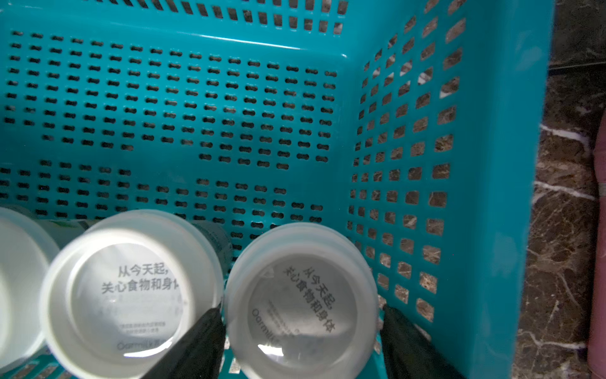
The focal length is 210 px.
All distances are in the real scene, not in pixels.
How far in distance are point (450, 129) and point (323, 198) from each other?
0.100 metres

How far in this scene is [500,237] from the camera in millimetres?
68

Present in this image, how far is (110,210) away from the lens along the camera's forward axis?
0.541 ft

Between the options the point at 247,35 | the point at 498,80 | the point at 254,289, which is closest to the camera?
the point at 498,80

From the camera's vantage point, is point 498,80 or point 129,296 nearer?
point 498,80

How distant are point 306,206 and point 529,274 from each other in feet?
0.635

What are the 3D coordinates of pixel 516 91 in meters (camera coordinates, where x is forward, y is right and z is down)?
(0.067, 0.069, -0.031)

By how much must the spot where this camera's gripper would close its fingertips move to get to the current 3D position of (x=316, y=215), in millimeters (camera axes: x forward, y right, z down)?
(74, 12, -35)

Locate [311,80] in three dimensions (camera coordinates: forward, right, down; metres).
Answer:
(0.168, 0.009, -0.084)

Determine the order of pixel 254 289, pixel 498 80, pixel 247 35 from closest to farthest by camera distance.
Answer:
pixel 498 80
pixel 254 289
pixel 247 35

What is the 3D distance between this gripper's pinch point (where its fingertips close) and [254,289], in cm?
2.4

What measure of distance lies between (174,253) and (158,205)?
0.097m

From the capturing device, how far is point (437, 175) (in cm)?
8.8

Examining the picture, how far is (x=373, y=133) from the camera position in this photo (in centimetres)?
13.4

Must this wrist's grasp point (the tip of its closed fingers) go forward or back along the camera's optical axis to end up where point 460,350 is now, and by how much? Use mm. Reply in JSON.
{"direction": "back", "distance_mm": 25}

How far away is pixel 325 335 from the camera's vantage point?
9.4cm

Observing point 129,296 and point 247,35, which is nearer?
point 129,296

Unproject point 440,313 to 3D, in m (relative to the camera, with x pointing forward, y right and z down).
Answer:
(0.078, 0.052, 0.041)

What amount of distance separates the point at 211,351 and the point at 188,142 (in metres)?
0.140

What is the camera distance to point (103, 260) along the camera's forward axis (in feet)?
0.312

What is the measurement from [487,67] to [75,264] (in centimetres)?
17.3

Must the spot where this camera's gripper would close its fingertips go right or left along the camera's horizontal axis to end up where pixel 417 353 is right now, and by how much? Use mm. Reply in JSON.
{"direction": "right", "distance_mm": 37}

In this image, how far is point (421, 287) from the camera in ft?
0.290

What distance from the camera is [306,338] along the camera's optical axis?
0.094 metres

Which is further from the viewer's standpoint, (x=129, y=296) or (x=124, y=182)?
(x=124, y=182)

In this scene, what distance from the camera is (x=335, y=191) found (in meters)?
0.170

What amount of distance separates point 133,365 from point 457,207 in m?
0.145
